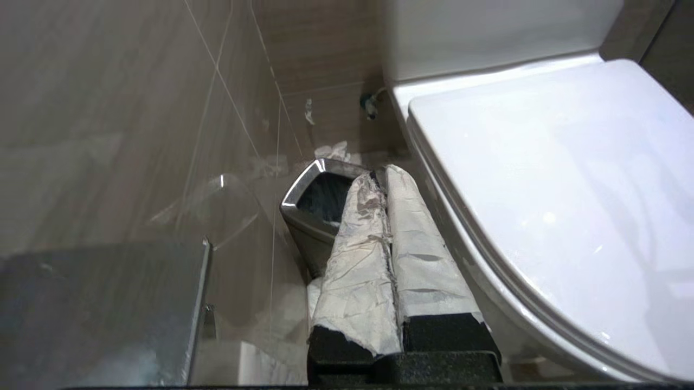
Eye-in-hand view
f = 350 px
The z-distance from the camera to the spot at column 582, row 365 is 37.7 cm.
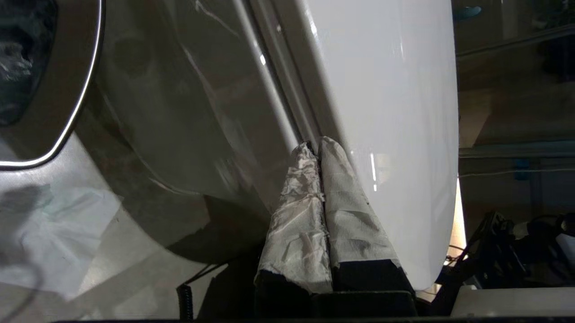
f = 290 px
The z-distance from the camera to the spot at column 209, row 213 is 63.3 cm.
